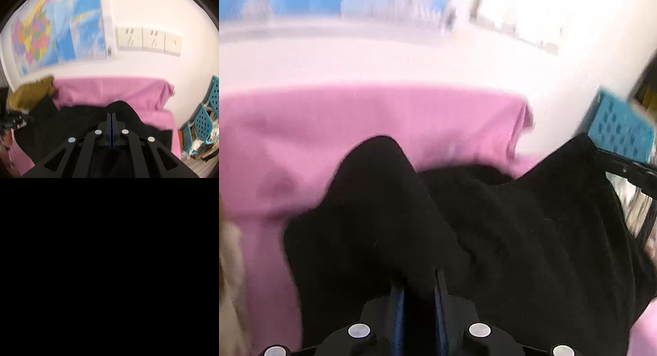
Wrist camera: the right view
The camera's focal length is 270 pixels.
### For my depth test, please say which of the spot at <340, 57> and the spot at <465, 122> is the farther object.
spot at <465, 122>

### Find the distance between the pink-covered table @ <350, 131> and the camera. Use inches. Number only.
12.8

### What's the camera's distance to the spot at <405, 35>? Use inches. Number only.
12.0

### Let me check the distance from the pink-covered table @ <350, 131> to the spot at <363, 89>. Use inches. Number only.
2.2

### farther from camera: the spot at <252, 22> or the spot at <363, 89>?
spot at <363, 89>

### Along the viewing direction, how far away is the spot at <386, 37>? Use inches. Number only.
11.5

